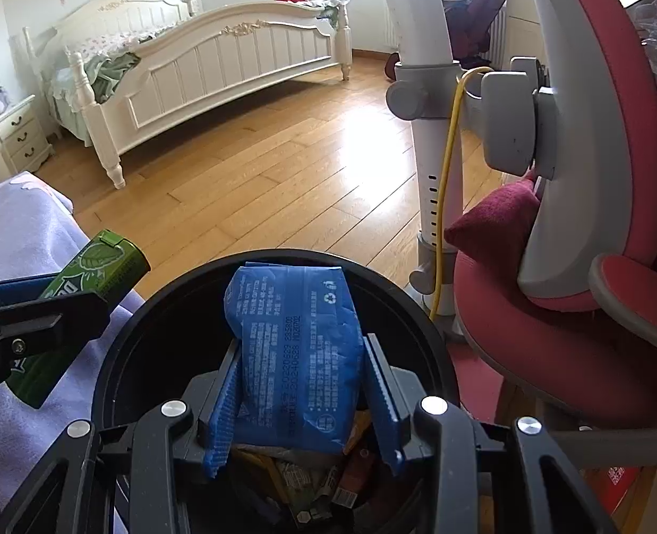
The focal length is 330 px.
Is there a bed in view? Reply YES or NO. YES.
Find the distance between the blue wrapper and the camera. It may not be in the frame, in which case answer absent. Approximately 106 mm.
